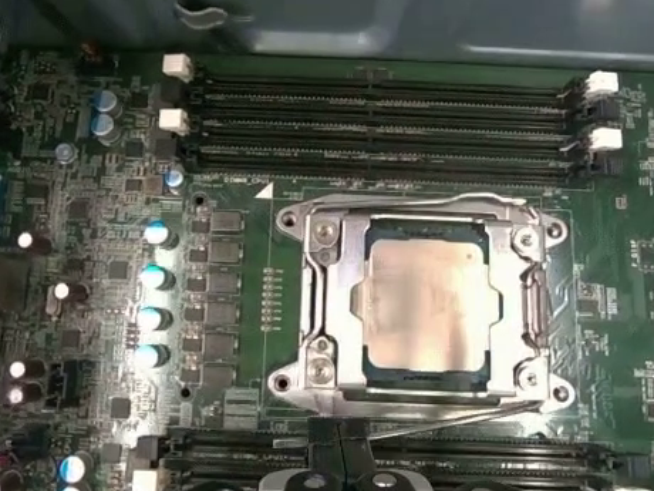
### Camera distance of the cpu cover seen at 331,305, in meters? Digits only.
0.189

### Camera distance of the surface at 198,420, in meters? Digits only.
0.187

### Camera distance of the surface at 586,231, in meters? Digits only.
0.203

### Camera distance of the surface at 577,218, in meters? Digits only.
0.204

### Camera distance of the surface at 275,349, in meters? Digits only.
0.191

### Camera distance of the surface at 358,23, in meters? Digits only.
0.194

